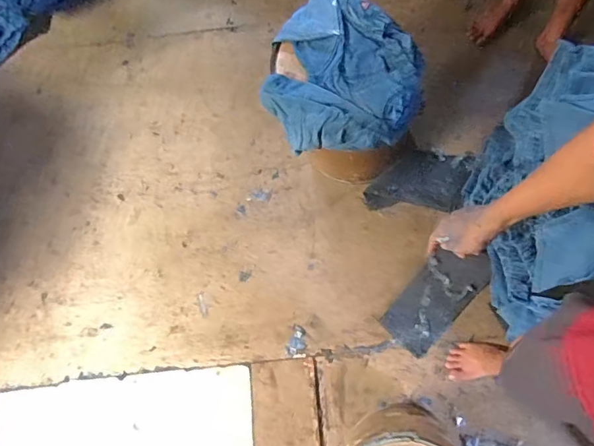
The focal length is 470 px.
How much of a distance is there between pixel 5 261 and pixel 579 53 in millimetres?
1896

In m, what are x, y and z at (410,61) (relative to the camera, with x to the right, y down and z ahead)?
(0.292, -0.413, 1.137)

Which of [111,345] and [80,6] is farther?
[80,6]

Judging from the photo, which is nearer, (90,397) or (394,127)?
(394,127)

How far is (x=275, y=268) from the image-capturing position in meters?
1.56

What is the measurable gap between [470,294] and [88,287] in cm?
123.3

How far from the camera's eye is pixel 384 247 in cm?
153.3

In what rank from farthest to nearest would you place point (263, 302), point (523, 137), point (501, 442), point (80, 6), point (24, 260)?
point (80, 6)
point (24, 260)
point (263, 302)
point (501, 442)
point (523, 137)

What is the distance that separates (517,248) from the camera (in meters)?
1.30

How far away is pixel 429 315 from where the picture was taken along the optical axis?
142.7cm

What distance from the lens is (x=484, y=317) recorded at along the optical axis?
1417 mm

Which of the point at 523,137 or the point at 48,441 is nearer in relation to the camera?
the point at 523,137

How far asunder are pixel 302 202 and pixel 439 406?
2.518ft

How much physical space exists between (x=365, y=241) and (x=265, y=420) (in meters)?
0.62

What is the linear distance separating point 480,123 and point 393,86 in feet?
2.03

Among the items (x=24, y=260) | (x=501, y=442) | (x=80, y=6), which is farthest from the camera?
(x=80, y=6)

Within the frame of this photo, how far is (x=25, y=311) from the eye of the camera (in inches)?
66.00

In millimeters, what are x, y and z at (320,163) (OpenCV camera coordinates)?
(87, -208, 1599)

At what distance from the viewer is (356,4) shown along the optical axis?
3.814 ft

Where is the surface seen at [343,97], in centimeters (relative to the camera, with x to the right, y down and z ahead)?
(11.9, -31.2, 113.8)

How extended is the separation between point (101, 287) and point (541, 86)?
1464 mm

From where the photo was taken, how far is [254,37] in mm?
1830

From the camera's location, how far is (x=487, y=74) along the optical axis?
71.04 inches
